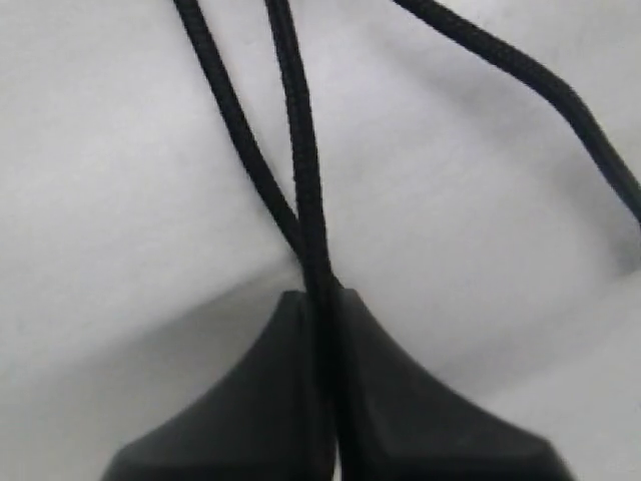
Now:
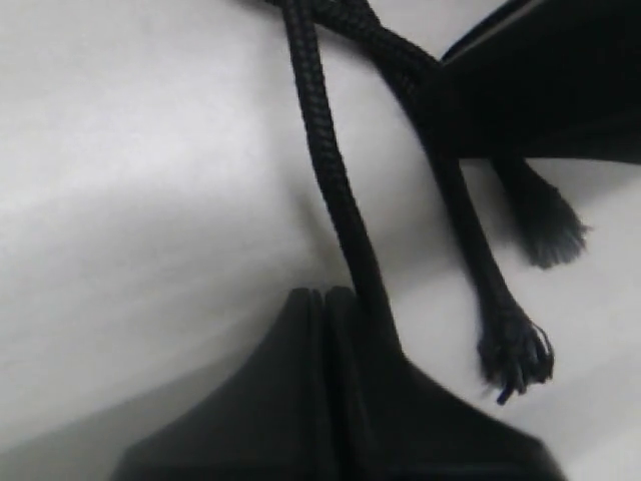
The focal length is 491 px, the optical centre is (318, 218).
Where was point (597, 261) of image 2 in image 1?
[535, 308]
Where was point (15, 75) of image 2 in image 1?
[103, 239]
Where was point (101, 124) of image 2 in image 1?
[160, 262]
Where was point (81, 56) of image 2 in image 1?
[141, 220]
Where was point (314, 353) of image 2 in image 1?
on the gripper
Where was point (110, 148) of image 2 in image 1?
[168, 276]
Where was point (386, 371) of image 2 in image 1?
on the gripper
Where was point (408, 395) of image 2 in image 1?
on the gripper
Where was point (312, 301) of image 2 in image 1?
on the gripper
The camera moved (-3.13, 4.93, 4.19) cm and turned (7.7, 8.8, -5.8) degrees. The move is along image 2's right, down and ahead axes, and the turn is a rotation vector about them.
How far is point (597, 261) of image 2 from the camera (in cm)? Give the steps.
In image 1: (535, 308)
Lens distortion: small
With the camera's turn undone = (535, 308) rotated by (-7.7, -8.8, 5.8) degrees = (443, 389)
Parallax in x = 443 - 597 = -154 px
Pixels from centre = 443 - 318 = 125 px
Depth = (focal length · move right - pixels from centre · move ahead) / parallax = (491 · (-3.13) - 125 · 4.19) / (-154) = (-1536.83 - 523.75) / (-154) = -2060.58 / (-154) = 13.4 cm
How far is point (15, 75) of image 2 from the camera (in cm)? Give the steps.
In image 1: (103, 239)
Lens distortion: small
With the camera's turn undone = (103, 239) rotated by (-7.7, -8.8, 5.8) degrees = (-2, 282)
Parallax in y = 282 - 75 = 207 px
Pixels from centre = 282 - 218 = 64 px
Depth = (focal length · move down - pixels from centre · move ahead) / parallax = (491 · 4.93 - 64 · 4.19) / 207 = (2420.63 - 268.16) / 207 = 2152.47 / 207 = 10.4 cm
